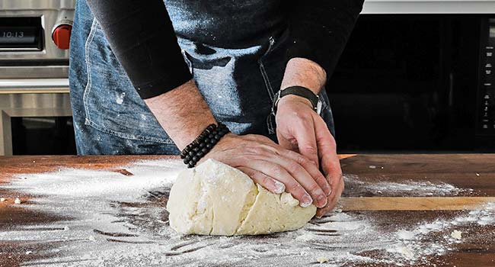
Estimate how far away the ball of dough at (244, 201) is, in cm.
149.2
